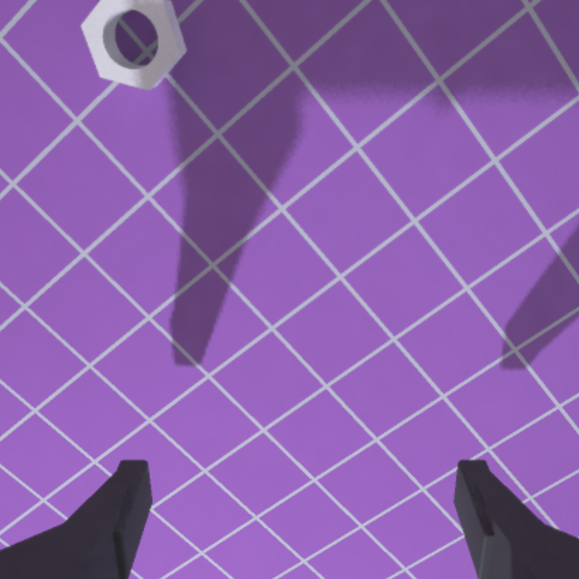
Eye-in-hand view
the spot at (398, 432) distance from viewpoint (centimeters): 20.1
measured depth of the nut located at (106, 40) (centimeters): 15.3
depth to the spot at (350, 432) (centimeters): 20.1
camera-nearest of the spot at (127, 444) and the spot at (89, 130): spot at (89, 130)
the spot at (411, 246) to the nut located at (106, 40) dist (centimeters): 9.0
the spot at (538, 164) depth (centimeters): 16.8
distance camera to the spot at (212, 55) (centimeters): 16.0
